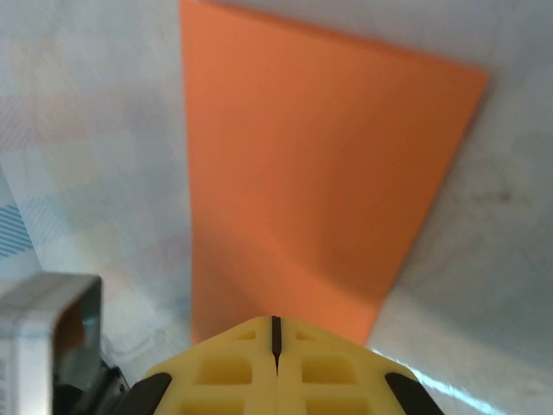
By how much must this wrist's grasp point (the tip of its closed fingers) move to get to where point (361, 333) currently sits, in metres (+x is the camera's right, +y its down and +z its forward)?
(0.028, 0.007, 0.020)

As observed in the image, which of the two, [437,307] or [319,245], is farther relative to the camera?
[319,245]

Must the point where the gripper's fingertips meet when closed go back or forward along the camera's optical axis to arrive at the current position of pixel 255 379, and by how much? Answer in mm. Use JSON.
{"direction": "back", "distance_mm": 31}

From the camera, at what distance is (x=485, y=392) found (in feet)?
0.295

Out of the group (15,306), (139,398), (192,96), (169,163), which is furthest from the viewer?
(169,163)

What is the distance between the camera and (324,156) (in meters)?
0.100

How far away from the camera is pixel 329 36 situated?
86 millimetres

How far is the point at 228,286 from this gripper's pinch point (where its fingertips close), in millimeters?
72

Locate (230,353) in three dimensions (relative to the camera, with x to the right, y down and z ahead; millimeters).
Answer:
(-9, 30, 71)

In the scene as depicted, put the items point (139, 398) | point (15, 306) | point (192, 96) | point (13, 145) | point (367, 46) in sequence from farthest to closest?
point (13, 145) > point (192, 96) > point (15, 306) > point (367, 46) > point (139, 398)

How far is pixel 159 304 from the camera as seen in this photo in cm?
23.7

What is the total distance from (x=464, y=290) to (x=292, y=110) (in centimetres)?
6.8

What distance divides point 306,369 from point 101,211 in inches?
9.11

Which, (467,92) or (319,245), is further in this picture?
(319,245)

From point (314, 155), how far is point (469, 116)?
0.140 ft

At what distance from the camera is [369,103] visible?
85 millimetres

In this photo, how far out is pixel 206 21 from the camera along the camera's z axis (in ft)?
0.376

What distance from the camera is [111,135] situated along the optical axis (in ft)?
0.648

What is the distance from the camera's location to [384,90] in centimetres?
8.1

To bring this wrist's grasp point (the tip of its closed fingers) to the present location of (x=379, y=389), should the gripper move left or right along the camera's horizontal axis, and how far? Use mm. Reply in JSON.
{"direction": "right", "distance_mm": 17}

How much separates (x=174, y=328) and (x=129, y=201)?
93 mm

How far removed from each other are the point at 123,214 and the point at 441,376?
203 millimetres

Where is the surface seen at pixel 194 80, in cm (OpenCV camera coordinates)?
(-3.0, -4.9, 12.9)

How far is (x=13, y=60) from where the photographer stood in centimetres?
28.2

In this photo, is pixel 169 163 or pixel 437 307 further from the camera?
pixel 169 163

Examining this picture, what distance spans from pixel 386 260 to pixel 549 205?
4.1 cm

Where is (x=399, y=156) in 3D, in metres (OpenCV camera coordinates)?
(0.032, -0.013, 0.084)
